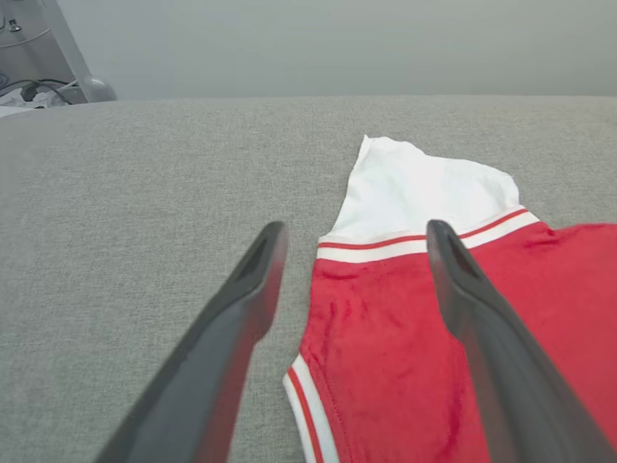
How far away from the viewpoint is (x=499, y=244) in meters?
0.238

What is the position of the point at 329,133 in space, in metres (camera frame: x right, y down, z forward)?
(0.020, -0.091, 0.321)

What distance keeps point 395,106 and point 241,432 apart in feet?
1.021

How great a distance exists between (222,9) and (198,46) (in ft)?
0.236

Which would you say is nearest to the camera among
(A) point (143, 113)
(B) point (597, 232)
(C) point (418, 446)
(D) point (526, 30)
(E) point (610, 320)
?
(C) point (418, 446)

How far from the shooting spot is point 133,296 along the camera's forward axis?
0.229 metres

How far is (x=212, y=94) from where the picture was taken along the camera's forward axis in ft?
1.997

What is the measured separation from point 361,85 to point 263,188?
402 millimetres

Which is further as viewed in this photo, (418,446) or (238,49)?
(238,49)

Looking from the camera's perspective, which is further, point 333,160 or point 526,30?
point 526,30

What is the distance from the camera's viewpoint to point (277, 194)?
275mm

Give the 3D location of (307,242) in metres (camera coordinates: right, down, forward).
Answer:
(0.000, 0.007, 0.248)

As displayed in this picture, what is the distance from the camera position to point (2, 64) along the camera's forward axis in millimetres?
1111

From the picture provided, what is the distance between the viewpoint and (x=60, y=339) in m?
0.216

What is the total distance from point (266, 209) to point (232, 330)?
0.644 ft

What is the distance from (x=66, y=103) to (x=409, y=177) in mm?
980

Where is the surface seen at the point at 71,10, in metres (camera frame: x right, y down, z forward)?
(-0.340, -0.316, 0.502)

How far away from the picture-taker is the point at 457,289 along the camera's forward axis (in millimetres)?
80

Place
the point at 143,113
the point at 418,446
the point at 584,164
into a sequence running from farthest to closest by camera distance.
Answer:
the point at 143,113 > the point at 584,164 > the point at 418,446

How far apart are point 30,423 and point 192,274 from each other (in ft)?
0.352

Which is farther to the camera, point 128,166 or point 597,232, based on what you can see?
point 128,166

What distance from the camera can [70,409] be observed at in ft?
0.640

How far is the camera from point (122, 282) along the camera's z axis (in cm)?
23.6
